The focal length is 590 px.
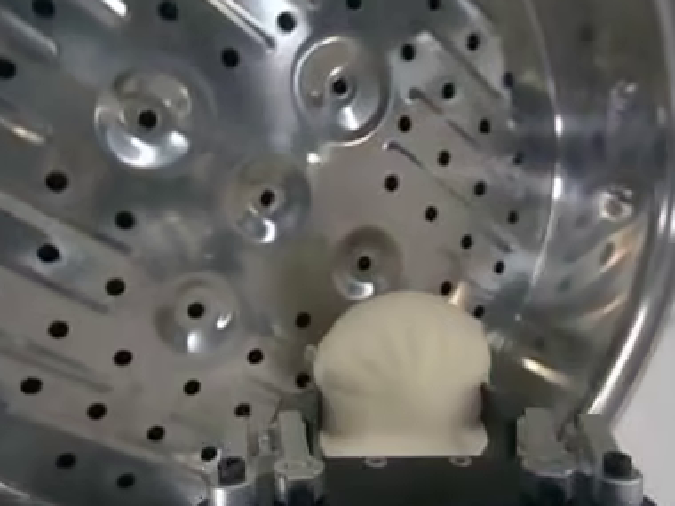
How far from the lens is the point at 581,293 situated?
25.4 cm

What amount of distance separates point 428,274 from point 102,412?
14.6 cm

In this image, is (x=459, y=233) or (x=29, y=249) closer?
(x=29, y=249)

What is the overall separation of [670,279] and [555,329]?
0.054 metres

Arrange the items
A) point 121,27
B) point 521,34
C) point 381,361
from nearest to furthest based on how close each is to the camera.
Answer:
point 121,27 → point 381,361 → point 521,34

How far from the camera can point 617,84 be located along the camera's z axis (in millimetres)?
228

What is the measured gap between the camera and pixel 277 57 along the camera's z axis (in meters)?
0.221

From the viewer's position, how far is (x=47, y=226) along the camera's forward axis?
0.206m

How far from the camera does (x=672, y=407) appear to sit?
1.563ft

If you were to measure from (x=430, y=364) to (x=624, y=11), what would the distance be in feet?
0.492

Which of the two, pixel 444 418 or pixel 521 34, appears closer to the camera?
pixel 444 418

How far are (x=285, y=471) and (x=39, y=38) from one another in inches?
6.03

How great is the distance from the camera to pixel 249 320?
0.791ft

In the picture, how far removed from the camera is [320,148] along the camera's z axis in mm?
235

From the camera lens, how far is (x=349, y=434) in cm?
22.1

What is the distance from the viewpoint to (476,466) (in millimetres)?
157

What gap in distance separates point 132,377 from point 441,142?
0.159m

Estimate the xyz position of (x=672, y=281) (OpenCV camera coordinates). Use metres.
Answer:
(0.138, 0.012, 0.231)

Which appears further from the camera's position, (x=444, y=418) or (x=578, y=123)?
(x=578, y=123)

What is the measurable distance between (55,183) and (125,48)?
0.167 ft

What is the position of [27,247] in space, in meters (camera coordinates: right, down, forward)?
(-0.105, -0.002, 0.206)

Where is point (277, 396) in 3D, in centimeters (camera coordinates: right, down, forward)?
(-2.5, 6.2, 25.4)

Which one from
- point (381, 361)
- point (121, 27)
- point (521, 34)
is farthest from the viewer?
point (521, 34)
